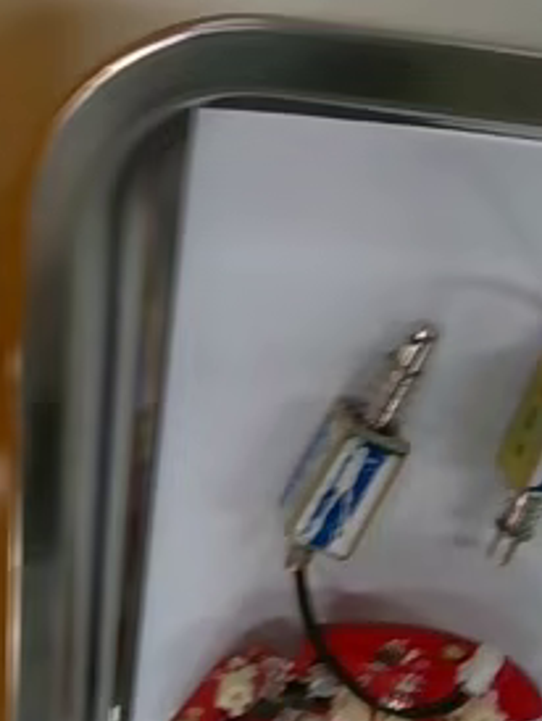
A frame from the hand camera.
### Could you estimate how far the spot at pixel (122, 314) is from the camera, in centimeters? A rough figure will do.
21 centimeters

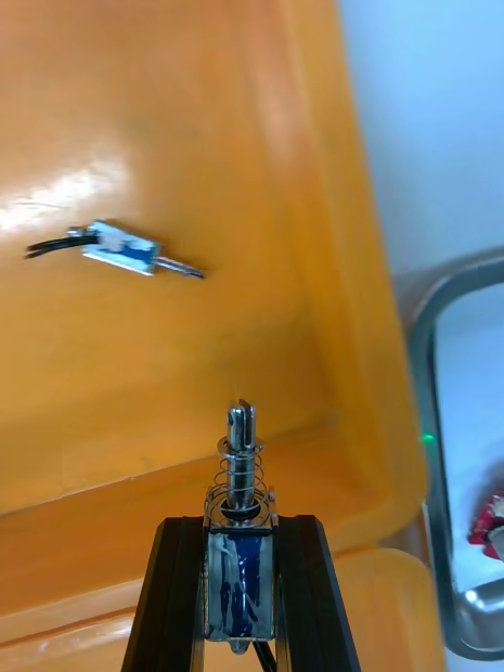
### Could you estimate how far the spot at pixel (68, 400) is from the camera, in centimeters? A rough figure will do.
22 centimeters

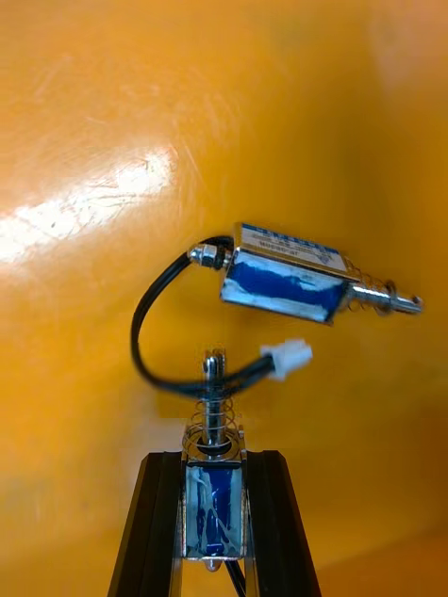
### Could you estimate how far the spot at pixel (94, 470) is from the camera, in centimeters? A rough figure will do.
12 centimeters

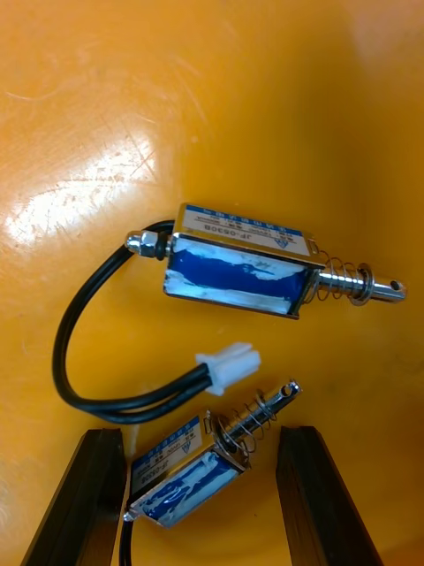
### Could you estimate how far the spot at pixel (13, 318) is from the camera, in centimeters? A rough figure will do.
9 centimeters

